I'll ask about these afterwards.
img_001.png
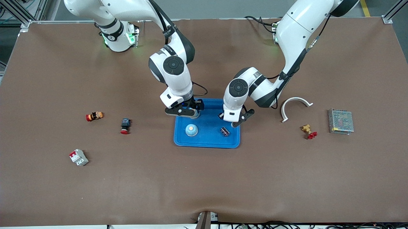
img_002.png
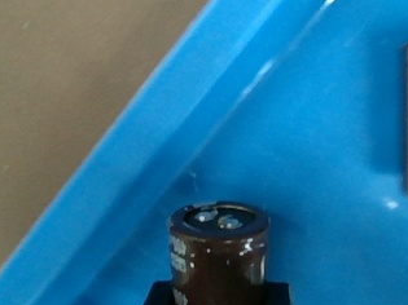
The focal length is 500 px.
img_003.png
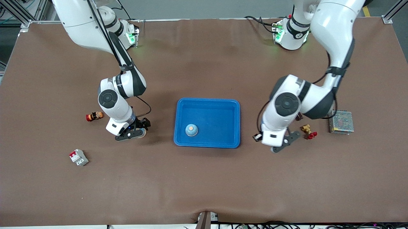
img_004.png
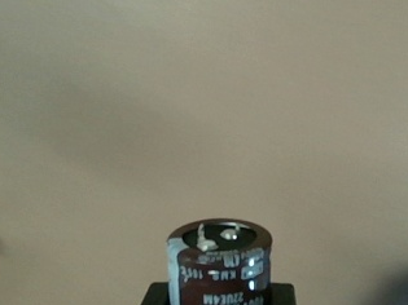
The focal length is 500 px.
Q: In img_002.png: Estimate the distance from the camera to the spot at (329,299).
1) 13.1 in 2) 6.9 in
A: 2) 6.9 in
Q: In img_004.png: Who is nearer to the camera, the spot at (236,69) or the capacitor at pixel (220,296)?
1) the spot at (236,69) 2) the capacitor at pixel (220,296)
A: 2) the capacitor at pixel (220,296)
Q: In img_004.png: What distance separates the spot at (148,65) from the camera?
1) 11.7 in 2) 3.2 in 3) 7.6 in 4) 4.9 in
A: 1) 11.7 in
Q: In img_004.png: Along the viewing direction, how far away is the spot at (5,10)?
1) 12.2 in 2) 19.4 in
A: 1) 12.2 in
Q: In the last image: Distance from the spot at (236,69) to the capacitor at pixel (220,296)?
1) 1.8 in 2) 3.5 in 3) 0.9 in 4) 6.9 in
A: 4) 6.9 in
